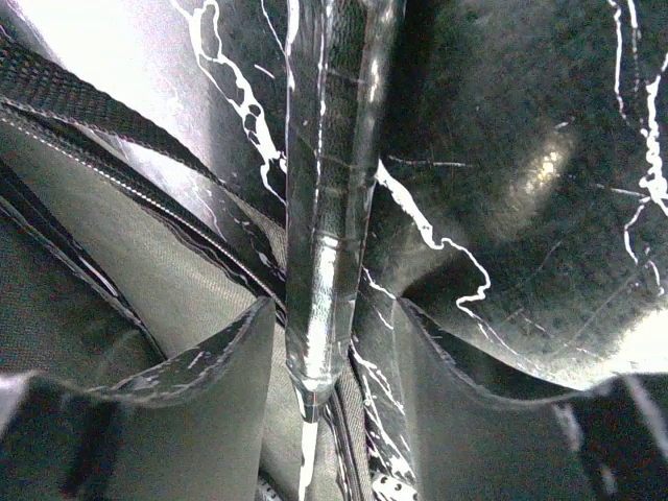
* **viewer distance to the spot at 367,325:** 6.7 inches.
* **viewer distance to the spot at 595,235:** 3.7 inches.
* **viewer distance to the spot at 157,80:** 7.1 inches.
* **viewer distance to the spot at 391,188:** 5.0 inches.
